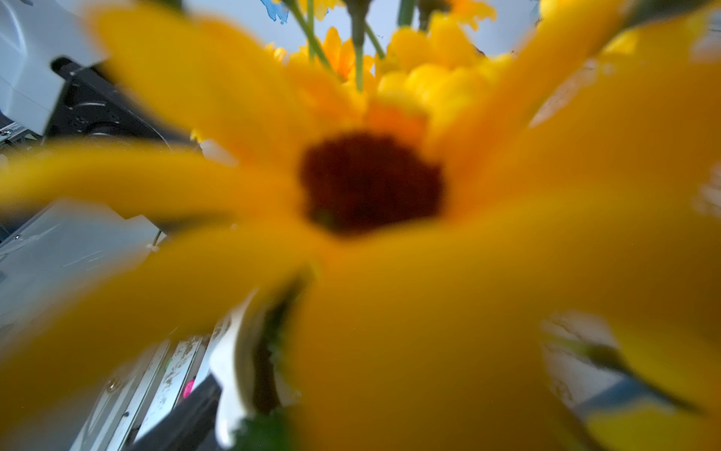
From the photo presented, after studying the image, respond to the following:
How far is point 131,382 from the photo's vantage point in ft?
0.60

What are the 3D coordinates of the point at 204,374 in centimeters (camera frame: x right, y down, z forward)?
(-10.9, 9.7, 17.4)

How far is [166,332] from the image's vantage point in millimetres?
46

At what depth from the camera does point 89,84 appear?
151 millimetres

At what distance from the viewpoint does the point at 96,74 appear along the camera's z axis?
0.16 meters

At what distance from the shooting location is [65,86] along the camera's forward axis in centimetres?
14.4

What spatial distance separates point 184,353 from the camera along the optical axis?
18.9 cm

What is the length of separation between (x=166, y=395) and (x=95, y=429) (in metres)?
0.05

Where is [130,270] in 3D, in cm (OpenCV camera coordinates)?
(-4.7, 0.9, 5.1)

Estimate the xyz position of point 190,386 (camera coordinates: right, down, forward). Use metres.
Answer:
(-0.117, 0.103, 0.171)

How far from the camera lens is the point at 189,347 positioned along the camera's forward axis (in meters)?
0.19

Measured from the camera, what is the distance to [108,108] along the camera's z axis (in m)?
0.16

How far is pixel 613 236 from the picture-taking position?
40 millimetres
